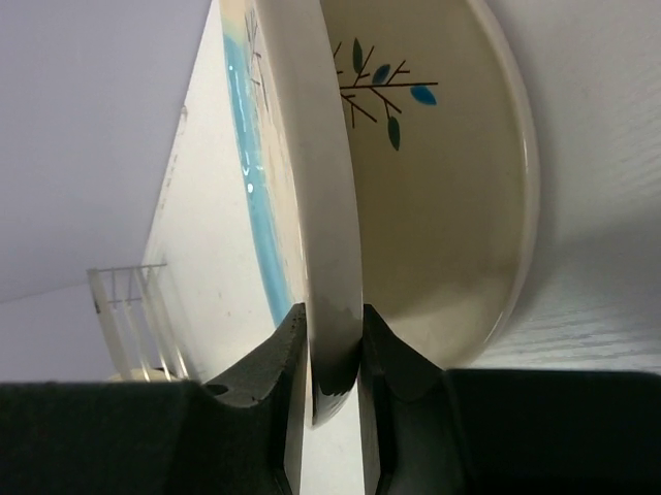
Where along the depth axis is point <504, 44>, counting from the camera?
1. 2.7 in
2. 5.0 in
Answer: 2.
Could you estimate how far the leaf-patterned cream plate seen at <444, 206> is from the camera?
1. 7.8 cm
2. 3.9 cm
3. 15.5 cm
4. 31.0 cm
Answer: 3.
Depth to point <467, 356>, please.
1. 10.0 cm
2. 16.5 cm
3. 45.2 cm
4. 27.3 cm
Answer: 2.
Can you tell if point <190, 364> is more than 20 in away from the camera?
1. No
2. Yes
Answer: 2.
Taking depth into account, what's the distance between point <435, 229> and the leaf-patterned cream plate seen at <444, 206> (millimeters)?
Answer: 10 mm
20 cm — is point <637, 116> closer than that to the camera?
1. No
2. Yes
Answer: 2.
